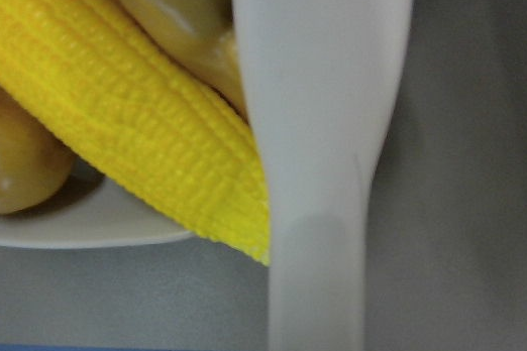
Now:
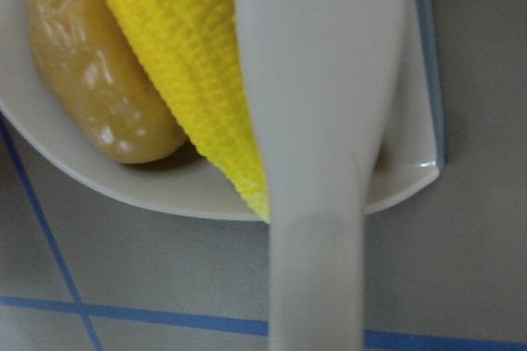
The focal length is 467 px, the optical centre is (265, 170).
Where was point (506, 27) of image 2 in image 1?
hidden
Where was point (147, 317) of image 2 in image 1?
[11, 350]
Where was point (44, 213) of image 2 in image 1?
out of view
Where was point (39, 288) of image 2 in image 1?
out of view
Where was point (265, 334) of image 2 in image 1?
out of view
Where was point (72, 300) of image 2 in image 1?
out of view
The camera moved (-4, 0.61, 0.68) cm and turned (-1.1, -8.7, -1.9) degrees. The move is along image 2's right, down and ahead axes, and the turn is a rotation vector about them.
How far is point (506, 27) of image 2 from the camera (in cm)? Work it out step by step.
Match in image 1: hidden, so can't triangulate
Depth ~ 14.7 cm
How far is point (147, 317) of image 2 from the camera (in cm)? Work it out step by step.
Match in image 1: (11, 350)
Lens distortion: small
Corrected for the turn = (11, 350) rotated by (1.1, 8.7, 1.9) degrees = (93, 321)
Disparity in x = 93 - 147 = -54 px
Pixels from centre = 93 - 265 = -172 px
Depth = (focal length * move right - pixels from centre * move ahead) / disparity = (467 * (-4) - (-172) * 0.68) / (-54) = (-1868 - (-116.96)) / (-54) = -1751.04 / (-54) = 32.4 cm
